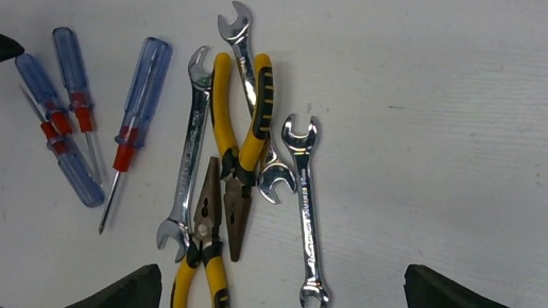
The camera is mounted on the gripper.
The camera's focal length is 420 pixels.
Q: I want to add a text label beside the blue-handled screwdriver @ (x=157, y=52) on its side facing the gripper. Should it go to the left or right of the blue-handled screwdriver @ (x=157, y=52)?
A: right
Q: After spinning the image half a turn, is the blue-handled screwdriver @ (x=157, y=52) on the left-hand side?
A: no
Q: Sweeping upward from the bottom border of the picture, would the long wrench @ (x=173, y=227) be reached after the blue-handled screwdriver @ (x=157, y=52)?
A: no
